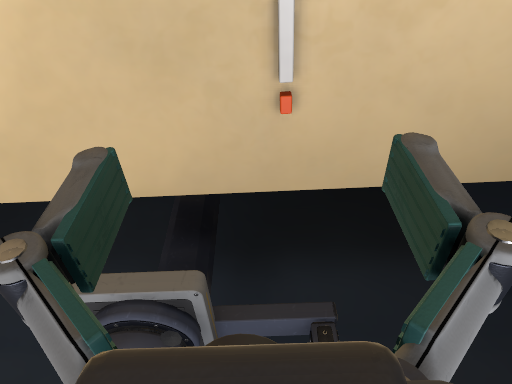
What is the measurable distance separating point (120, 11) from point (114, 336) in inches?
13.08

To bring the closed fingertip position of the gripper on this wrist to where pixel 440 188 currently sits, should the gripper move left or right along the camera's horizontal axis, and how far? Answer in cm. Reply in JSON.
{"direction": "right", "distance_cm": 5.2}

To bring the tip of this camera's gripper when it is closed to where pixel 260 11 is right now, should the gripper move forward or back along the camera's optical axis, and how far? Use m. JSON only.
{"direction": "forward", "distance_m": 0.215}

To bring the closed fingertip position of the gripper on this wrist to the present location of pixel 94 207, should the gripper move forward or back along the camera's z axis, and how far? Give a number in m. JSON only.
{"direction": "back", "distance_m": 0.024}

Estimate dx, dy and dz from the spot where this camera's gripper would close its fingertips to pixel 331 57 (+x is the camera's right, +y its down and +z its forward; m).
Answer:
(0.078, -0.129, 0.244)

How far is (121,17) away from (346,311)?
28.47 inches

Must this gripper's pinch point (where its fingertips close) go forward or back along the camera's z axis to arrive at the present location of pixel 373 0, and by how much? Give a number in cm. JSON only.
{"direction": "forward", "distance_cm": 20.9}

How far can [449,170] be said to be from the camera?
0.111 m

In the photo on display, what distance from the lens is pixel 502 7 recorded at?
35.0 centimetres

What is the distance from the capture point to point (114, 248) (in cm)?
100.3

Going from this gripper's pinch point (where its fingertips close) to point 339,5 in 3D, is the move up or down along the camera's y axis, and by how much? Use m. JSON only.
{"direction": "up", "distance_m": 0.167}

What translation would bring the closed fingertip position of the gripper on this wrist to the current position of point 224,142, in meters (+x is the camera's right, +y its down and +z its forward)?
(-0.038, -0.051, 0.310)

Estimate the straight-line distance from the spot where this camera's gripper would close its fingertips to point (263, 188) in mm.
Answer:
359

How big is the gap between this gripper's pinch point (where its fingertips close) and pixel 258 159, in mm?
329

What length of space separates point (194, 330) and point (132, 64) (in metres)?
0.305

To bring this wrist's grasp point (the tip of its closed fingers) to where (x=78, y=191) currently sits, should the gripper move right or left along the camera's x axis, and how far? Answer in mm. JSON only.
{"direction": "left", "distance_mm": 52}

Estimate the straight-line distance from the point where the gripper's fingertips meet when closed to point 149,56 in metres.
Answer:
0.295

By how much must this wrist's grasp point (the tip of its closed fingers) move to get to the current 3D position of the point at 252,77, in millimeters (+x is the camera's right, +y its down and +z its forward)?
(-3, -113, 257)

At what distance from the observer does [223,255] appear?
0.966 meters

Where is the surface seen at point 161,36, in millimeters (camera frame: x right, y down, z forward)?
(-94, -154, 365)
